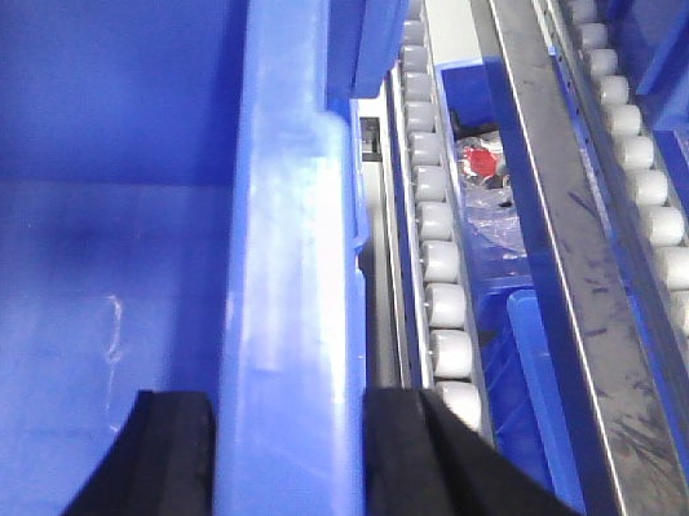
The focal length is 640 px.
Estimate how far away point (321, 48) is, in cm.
14.2
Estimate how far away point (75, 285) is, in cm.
29.4
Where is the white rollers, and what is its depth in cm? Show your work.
Location: (437, 267)
Opposite edges: (415, 218), (453, 212)
Apparent span = √((453 - 415)² + (218 - 212)²) = 38 px
Real span ≈ 2.8 cm
Distance from the camera = focal length · real span / apparent span = 640 · 2.8 / 38 = 47.2 cm
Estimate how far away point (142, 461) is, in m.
0.093
